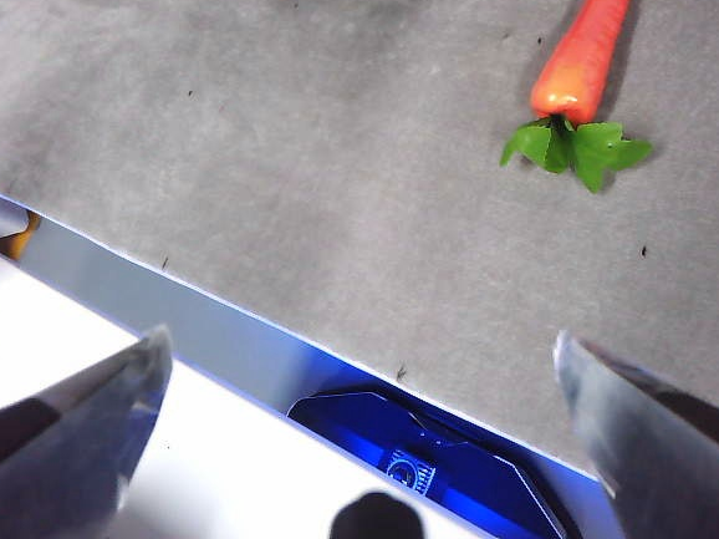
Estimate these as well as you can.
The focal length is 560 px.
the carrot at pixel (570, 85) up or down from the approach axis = Up
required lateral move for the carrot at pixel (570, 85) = Right
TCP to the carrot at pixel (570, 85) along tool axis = 234 mm
